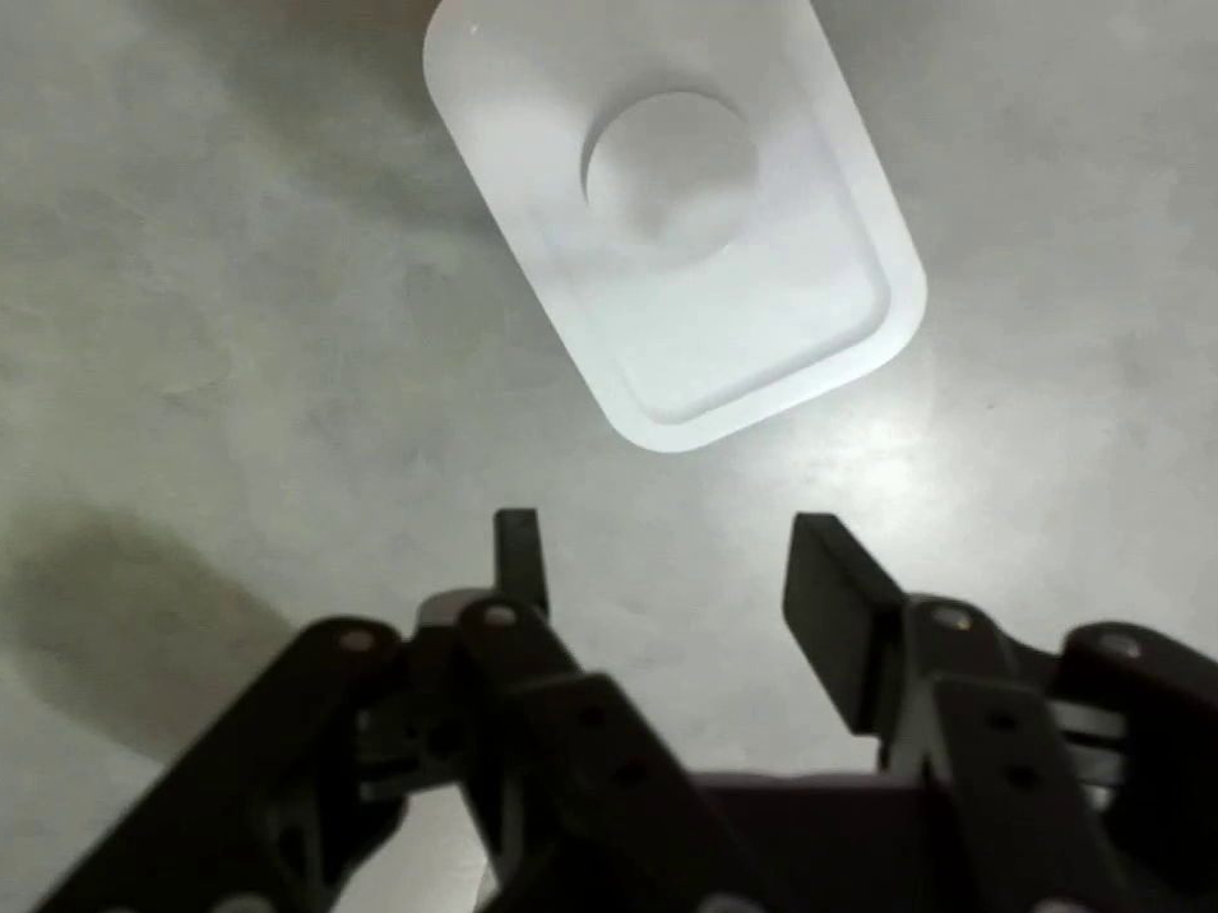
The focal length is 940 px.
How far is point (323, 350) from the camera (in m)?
0.360
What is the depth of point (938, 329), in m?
0.315
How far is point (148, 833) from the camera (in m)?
0.085
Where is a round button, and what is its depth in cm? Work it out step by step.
Pixel: (671, 180)
Opposite edges: (650, 258), (694, 94)
Size in pixels = sqrt((694 - 650)**2 + (258 - 94)**2) = 170 px
Real size ~ 5.3 cm
Distance from the camera = focal length * real size / size in pixels = 940 * 5.3 / 170 = 29.3 cm
